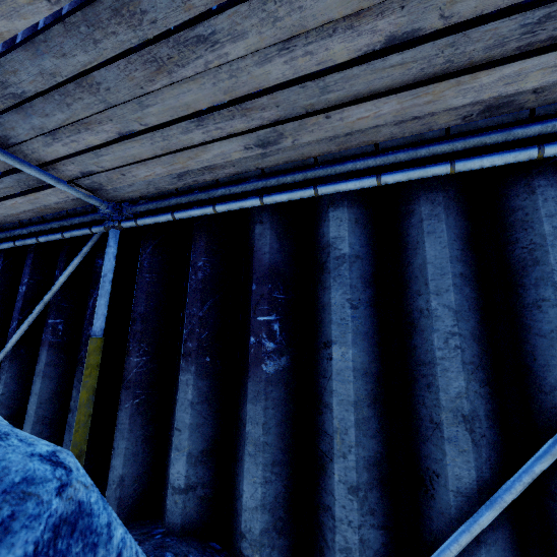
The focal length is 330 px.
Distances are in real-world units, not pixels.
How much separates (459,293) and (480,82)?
929 millimetres

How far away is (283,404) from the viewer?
1.92m

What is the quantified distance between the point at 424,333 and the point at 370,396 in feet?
1.40

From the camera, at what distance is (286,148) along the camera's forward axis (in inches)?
70.1

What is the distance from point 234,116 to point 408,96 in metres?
0.78

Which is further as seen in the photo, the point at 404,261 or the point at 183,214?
the point at 183,214

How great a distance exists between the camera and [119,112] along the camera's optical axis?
1.50 m

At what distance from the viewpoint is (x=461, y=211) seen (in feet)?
5.89

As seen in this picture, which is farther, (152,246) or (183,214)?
(152,246)

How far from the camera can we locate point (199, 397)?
6.81 ft

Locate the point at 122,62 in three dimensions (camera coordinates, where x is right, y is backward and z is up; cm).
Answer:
(-62, -123, 86)

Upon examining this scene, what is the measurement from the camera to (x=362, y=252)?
1924 mm

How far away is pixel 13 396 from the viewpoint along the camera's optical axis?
279 cm

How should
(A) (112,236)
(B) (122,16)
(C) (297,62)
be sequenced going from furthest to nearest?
1. (A) (112,236)
2. (C) (297,62)
3. (B) (122,16)

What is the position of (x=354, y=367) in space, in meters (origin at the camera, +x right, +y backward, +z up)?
(0.39, -1.75, -0.46)

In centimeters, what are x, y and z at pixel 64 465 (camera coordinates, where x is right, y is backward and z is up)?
(-47, -71, -41)

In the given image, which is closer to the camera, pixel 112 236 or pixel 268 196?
pixel 268 196

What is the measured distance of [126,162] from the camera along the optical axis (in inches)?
75.0

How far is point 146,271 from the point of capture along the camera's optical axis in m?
2.44

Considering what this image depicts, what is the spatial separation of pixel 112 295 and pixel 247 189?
1.46 m

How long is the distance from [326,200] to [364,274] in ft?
1.71

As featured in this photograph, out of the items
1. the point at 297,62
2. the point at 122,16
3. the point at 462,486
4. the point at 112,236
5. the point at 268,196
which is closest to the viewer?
the point at 122,16

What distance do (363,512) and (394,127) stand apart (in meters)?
1.87
